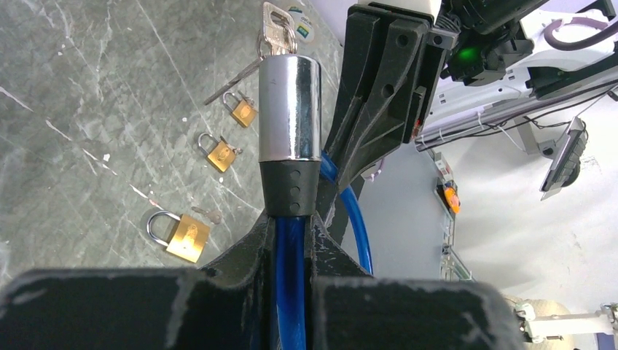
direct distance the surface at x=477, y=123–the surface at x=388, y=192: 32.6 cm
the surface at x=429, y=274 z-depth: 81.0 cm
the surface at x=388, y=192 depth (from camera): 76.5 cm
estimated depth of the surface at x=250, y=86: 53.0 cm
